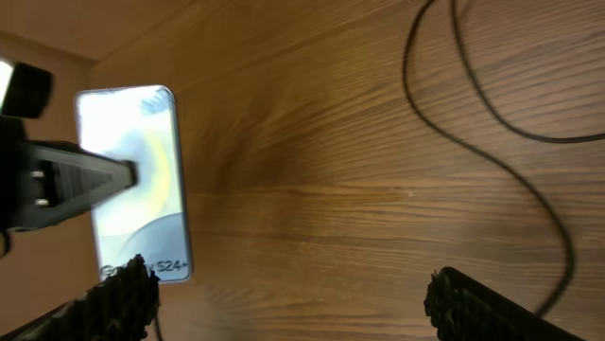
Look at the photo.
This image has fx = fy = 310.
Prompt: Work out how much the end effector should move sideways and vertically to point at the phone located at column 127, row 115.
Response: 13.5 centimeters to the left and 1.1 centimeters up.

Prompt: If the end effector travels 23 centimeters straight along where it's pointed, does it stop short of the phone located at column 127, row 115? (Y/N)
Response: N.

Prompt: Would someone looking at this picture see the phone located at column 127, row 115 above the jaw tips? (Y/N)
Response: Y.

